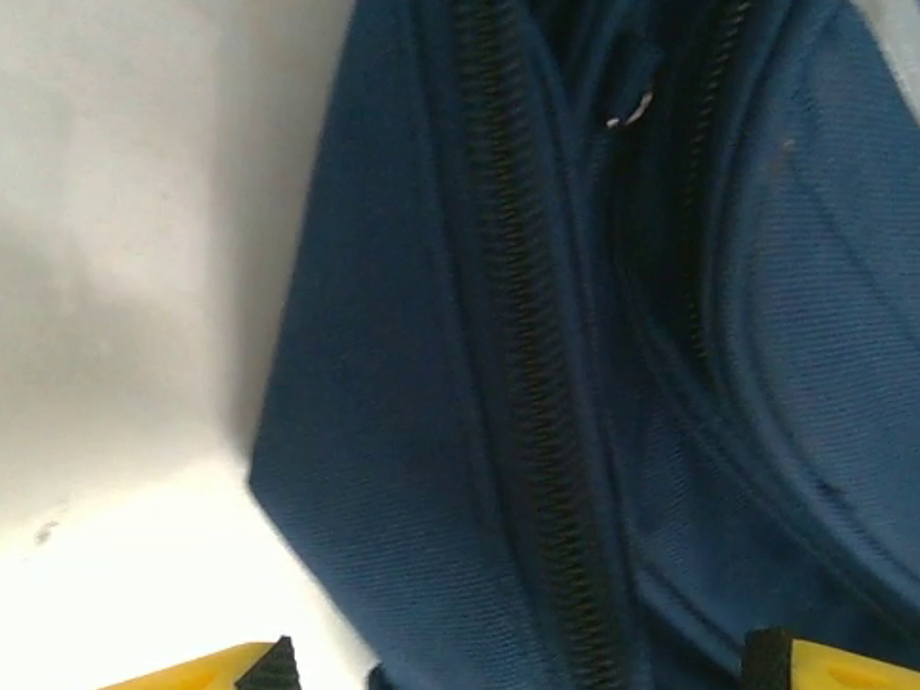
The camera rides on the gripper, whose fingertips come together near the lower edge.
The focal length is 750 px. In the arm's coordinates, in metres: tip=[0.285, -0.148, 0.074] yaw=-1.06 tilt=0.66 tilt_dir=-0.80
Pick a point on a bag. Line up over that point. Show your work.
Bag: at (700, 320)
Going straight down, the gripper lands at: (517, 675)
Gap right in the picture ≈ 0.039 m
Gap up in the picture ≈ 0.039 m
Picture right, in the arm's axes = (cos(yaw), sin(yaw)) = (cos(-1.06), sin(-1.06)) = (0.489, -0.872)
Picture up, in the arm's axes = (-sin(yaw), cos(yaw)) = (0.872, 0.489)
Move = gap right × picture right + gap up × picture up = 0.039 × (0.489, -0.872) + 0.039 × (0.872, 0.489) = (0.053, -0.015) m
Goal = tip + move = (0.285, -0.148) + (0.053, -0.015) = (0.338, -0.163) m
Distance to move = √(0.053² + (-0.015)²) = 0.055 m
Lined up to begin with (within 0.02 m)? 0.055 ≥ 0.02, so no
